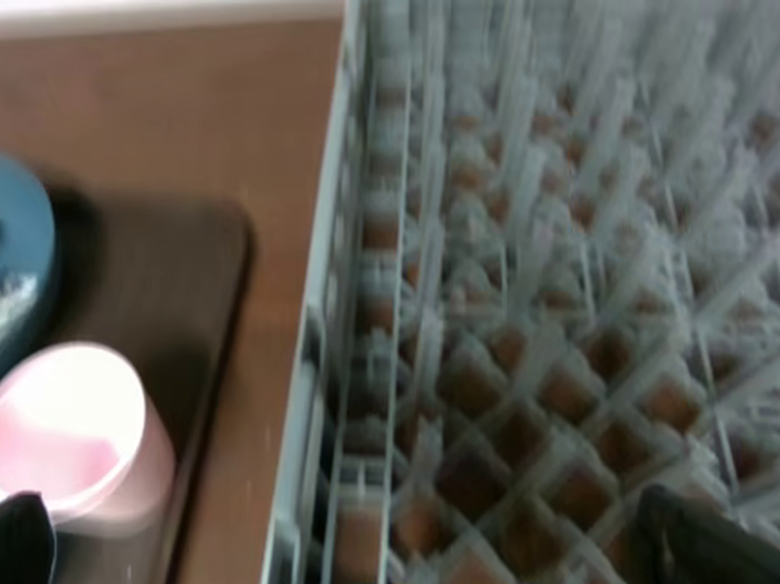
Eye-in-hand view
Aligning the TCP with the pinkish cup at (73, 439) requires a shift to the left.
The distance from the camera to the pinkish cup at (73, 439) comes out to 29.8 cm.
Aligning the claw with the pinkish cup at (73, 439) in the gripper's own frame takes 13.1 cm left and 10.5 cm down.
